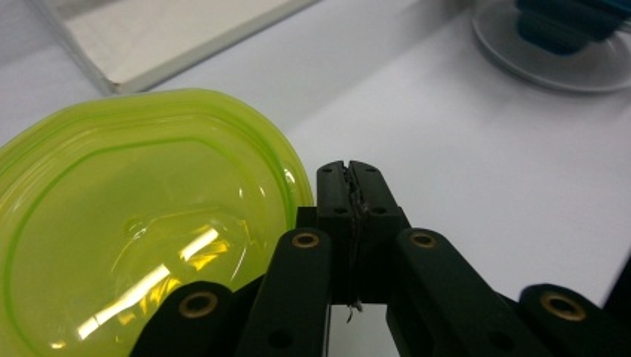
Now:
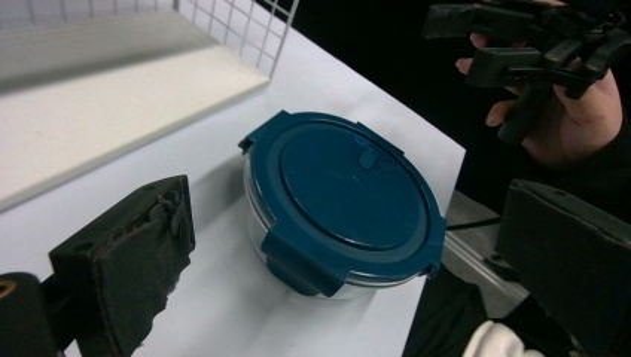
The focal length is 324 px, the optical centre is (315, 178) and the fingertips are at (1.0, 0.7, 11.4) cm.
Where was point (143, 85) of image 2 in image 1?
out of view
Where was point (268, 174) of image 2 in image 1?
out of view
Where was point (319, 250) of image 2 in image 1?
out of view
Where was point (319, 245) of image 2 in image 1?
out of view
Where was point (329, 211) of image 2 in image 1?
out of view
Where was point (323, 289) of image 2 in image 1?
[595, 34]
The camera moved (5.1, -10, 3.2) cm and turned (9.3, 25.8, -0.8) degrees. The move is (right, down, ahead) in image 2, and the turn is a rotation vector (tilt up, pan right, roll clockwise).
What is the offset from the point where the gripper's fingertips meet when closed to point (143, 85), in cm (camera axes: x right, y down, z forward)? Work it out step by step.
Same point in image 1: out of view, so can't triangulate
Estimated depth ~ 28.9 cm
Right of the camera ~ -15.5 cm
Down from the camera ~ -8.4 cm
From the fingertips = (right, down, depth) - fingertips = (-15.5, -8.4, 28.9) - (1.0, 0.7, 11.4) = (-16.5, -9.1, 17.5) cm
Between the fingers? no
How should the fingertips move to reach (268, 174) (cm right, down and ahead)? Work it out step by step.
Same point in image 1: out of view, so can't triangulate
Estimated depth ~ 20.1 cm
Right of the camera = (x - centre x) * depth / focal length = (268 - 315) * 20.1 / 324 = -2.9 cm
Down from the camera = (y - centre y) * depth / focal length = (174 - 178) * 20.1 / 324 = -0.2 cm
From the fingertips = (right, down, depth) - fingertips = (-2.9, -0.2, 20.1) - (1.0, 0.7, 11.4) = (-3.9, -0.9, 8.7) cm
Between the fingers? no
